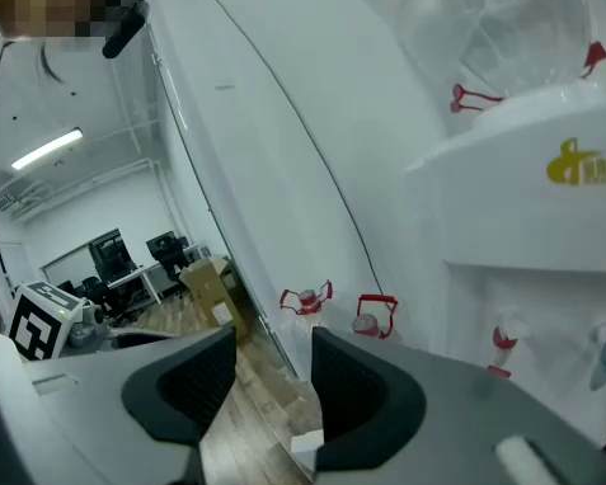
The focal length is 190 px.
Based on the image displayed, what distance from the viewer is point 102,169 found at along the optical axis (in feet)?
8.055

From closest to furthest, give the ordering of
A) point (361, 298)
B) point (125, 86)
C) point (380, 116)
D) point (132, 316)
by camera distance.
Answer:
1. point (380, 116)
2. point (361, 298)
3. point (125, 86)
4. point (132, 316)

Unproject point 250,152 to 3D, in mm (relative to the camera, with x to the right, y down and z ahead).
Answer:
(-203, -362, 705)

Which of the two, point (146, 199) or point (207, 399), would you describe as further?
point (146, 199)

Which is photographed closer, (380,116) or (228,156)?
(380,116)

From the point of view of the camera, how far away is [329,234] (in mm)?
677

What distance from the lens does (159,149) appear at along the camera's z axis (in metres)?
3.100

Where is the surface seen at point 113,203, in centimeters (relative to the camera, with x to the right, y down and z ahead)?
(-383.0, -77.7, 276.0)

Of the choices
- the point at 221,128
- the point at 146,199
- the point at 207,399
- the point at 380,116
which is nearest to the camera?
the point at 207,399

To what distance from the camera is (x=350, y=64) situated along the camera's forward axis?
0.348 meters

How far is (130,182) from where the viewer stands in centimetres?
293.2

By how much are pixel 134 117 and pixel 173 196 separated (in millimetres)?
1782

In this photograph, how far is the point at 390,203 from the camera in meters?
0.464

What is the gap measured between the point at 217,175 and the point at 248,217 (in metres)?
0.196

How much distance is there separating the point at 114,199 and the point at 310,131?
447.8 cm

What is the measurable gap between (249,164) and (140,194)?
4002 millimetres

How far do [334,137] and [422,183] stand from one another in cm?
40.5

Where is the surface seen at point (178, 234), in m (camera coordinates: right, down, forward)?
(-2.635, -0.163, 3.559)

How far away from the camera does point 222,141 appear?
2.113 ft

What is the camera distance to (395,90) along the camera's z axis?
1.062 ft

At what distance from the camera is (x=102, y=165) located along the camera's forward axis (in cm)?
238.5

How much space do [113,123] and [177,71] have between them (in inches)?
122.90

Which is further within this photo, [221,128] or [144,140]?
[144,140]
